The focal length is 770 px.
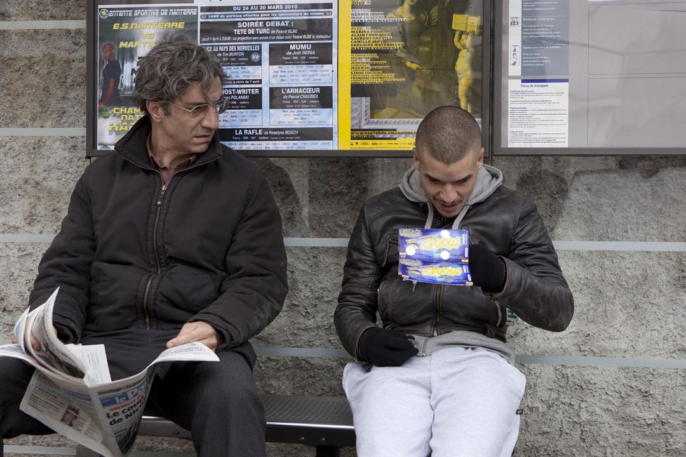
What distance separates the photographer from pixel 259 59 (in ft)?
11.4

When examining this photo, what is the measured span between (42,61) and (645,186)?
113 inches

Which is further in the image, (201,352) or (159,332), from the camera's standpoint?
(159,332)

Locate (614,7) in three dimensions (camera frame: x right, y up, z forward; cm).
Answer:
(115, 94, 325)

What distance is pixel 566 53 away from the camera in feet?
10.7

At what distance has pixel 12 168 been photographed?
12.3ft

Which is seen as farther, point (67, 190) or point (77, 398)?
point (67, 190)

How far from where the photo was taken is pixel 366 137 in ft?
11.2

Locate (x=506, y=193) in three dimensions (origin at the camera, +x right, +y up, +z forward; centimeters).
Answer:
(61, 13, 287)

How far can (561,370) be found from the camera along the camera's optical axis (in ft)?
11.4

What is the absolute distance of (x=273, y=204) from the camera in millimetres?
3145

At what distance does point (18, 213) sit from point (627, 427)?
3033mm

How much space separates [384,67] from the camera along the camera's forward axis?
11.1 feet

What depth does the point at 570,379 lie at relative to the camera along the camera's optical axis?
11.4ft

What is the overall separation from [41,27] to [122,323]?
1666 mm

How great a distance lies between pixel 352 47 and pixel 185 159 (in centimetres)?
90

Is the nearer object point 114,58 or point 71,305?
point 71,305

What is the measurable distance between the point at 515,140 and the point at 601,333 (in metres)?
0.96

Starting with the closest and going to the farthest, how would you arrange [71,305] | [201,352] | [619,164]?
1. [201,352]
2. [71,305]
3. [619,164]

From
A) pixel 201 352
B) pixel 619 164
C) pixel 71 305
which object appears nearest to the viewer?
pixel 201 352

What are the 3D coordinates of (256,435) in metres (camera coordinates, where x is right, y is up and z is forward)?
(-0.28, -0.68, 2.51)

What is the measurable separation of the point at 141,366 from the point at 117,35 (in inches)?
62.8

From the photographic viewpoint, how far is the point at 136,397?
7.92ft
